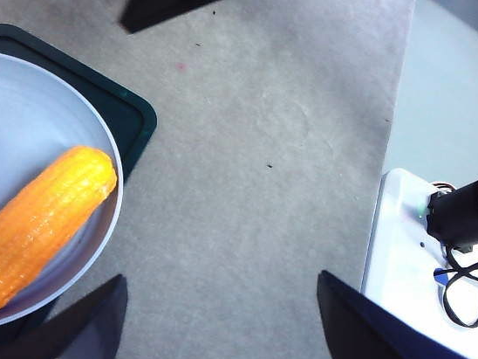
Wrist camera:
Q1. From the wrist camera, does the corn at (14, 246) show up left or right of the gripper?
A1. Left

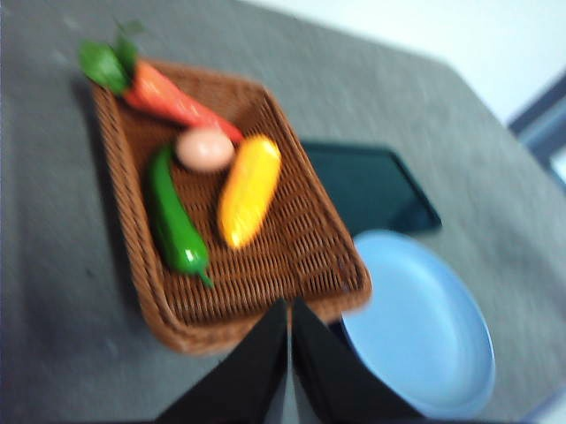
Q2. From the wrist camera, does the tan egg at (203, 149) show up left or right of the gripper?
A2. Left

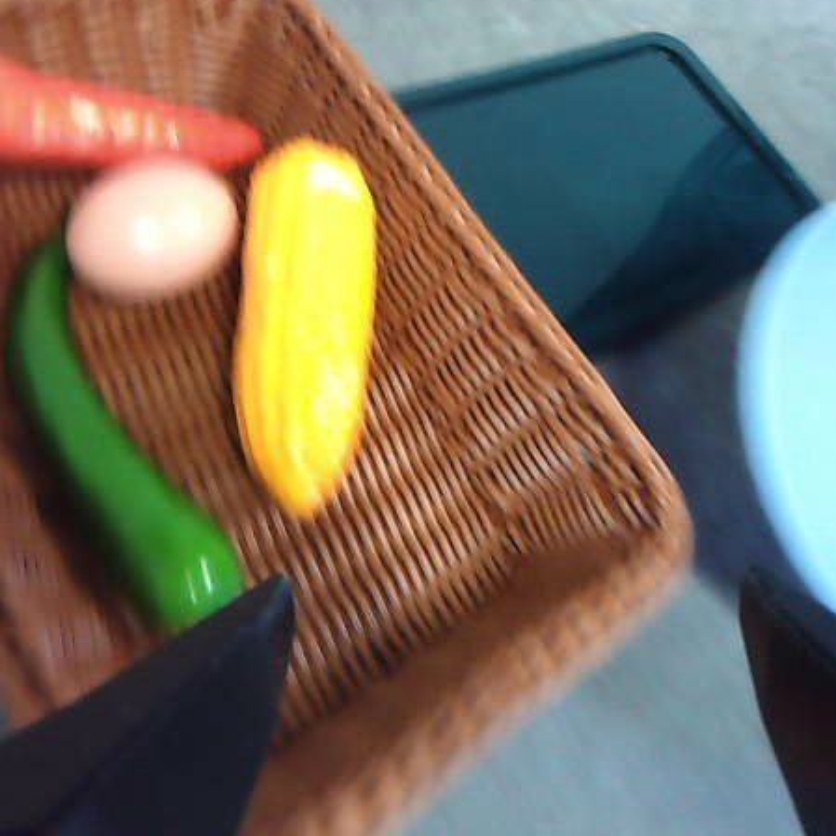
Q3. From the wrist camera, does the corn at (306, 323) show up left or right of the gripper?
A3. Left

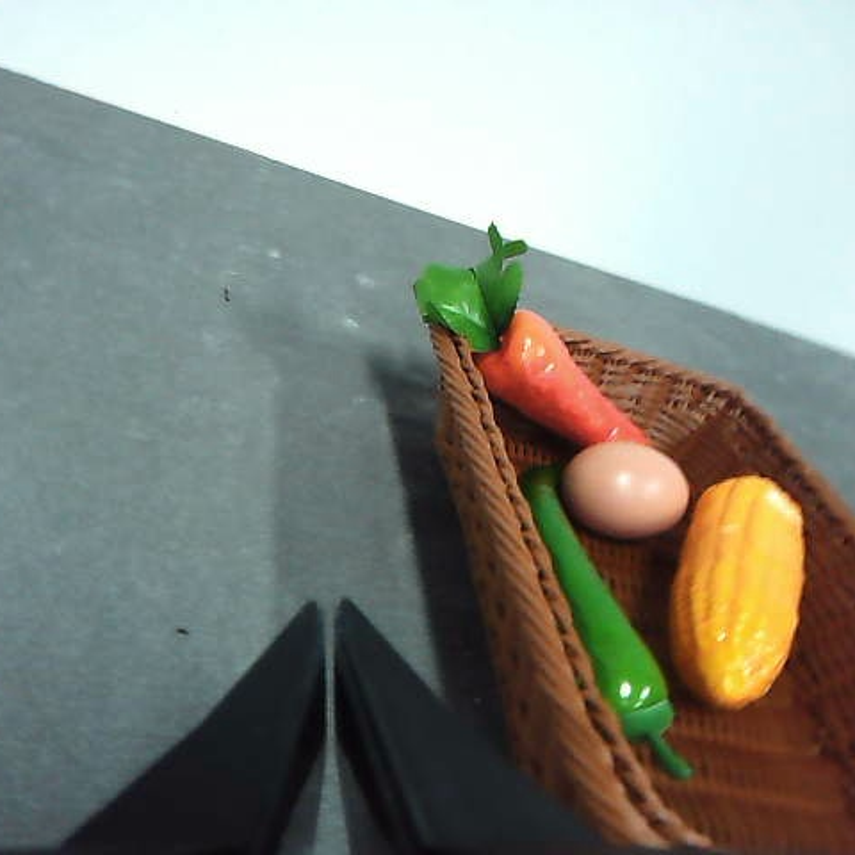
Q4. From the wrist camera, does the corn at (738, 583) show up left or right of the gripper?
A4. Right

